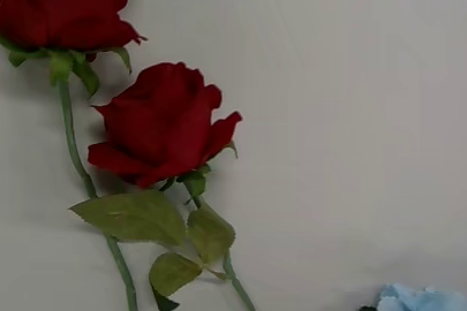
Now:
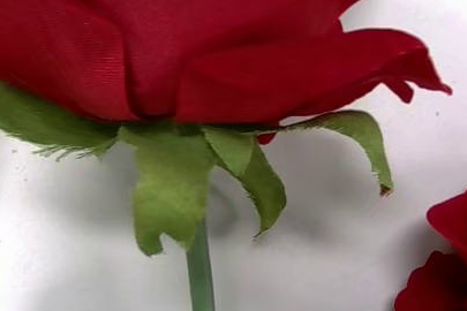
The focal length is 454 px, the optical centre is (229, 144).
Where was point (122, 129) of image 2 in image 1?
[40, 47]
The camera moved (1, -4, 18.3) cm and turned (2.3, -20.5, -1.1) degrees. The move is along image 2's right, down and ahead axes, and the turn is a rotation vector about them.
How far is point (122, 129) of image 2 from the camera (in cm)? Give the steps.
In image 1: (40, 47)
Lens distortion: small
Without the rotation = (40, 47) rotated by (-2.3, 20.5, 1.1) degrees = (215, 71)
Shift in x = 215 − 122 = 93 px
Pixels from centre = 215 − 229 = -14 px
Depth = (focal length × move right − pixels from centre × move ahead) ÷ shift = (454 × 1 − (-14) × 18.3) ÷ 93 = (454 − (-256.2)) ÷ 93 = 710.2 ÷ 93 = 7.6 cm
